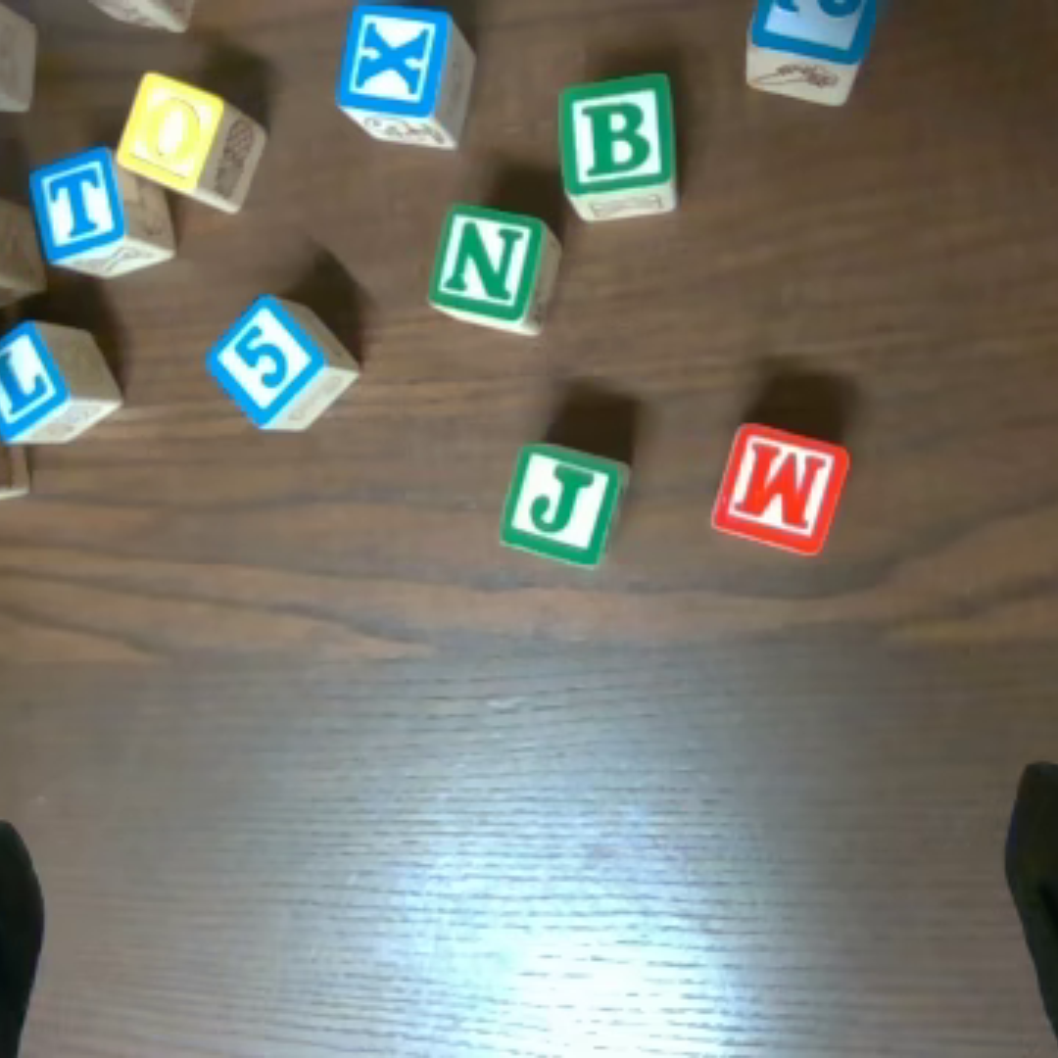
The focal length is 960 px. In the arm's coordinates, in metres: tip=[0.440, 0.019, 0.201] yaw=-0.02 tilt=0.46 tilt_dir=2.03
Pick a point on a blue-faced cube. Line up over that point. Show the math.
Blue-faced cube: at (404, 83)
Spot straight below the gripper: (643, 620)
Error right in the image ≈ -0.065 m
Error up in the image ≈ 0.157 m
Image right, in the arm's axes = (cos(yaw), sin(yaw)) = (cos(-0.02), sin(-0.02)) = (1.000, -0.020)
Image up, in the arm's axes = (-sin(yaw), cos(yaw)) = (0.020, 1.000)
Move = error right * image right + error up * image up = -0.065 * (1.000, -0.020) + 0.157 * (0.020, 1.000) = (-0.062, 0.158) m
New position = tip + move = (0.440, 0.019) + (-0.062, 0.158) = (0.378, 0.177) m
Distance to move = sqrt((-0.062)^2 + 0.158^2) = 0.170 m
Lined up already (within 0.02 m)? 0.170 >= 0.02, so no
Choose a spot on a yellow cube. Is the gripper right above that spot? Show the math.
Yellow cube: at (189, 142)
Spot straight below the gripper: (643, 620)
Error right in the image ≈ -0.134 m
Error up in the image ≈ 0.146 m
Image right, in the arm's axes = (cos(yaw), sin(yaw)) = (cos(-0.02), sin(-0.02)) = (1.000, -0.020)
Image up, in the arm's axes = (-sin(yaw), cos(yaw)) = (0.020, 1.000)
Move = error right * image right + error up * image up = -0.134 * (1.000, -0.020) + 0.146 * (0.020, 1.000) = (-0.131, 0.149) m
New position = tip + move = (0.440, 0.019) + (-0.131, 0.149) = (0.309, 0.168) m
Distance to move = sqrt((-0.131)^2 + 0.149^2) = 0.198 m
Lined up (within 0.02 m)? 0.198 >= 0.02, so no
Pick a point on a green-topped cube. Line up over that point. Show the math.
Green-topped cube: at (495, 260)
Spot straight below the gripper: (643, 620)
Error right in the image ≈ -0.039 m
Error up in the image ≈ 0.105 m
Image right, in the arm's axes = (cos(yaw), sin(yaw)) = (cos(-0.02), sin(-0.02)) = (1.000, -0.020)
Image up, in the arm's axes = (-sin(yaw), cos(yaw)) = (0.020, 1.000)
Move = error right * image right + error up * image up = -0.039 * (1.000, -0.020) + 0.105 * (0.020, 1.000) = (-0.037, 0.106) m
New position = tip + move = (0.440, 0.019) + (-0.037, 0.106) = (0.403, 0.125) m
Distance to move = sqrt((-0.037)^2 + 0.106^2) = 0.112 m
Lined up already (within 0.02 m)? 0.112 >= 0.02, so no
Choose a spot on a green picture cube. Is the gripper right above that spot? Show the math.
Green picture cube: at (612, 113)
Spot straight below the gripper: (643, 620)
Error right in the image ≈ -0.006 m
Error up in the image ≈ 0.144 m
Image right, in the arm's axes = (cos(yaw), sin(yaw)) = (cos(-0.02), sin(-0.02)) = (1.000, -0.020)
Image up, in the arm's axes = (-sin(yaw), cos(yaw)) = (0.020, 1.000)
Move = error right * image right + error up * image up = -0.006 * (1.000, -0.020) + 0.144 * (0.020, 1.000) = (-0.003, 0.144) m
New position = tip + move = (0.440, 0.019) + (-0.003, 0.144) = (0.437, 0.163) m
Distance to move = sqrt((-0.003)^2 + 0.144^2) = 0.144 m
Lined up (within 0.02 m)? 0.144 >= 0.02, so no
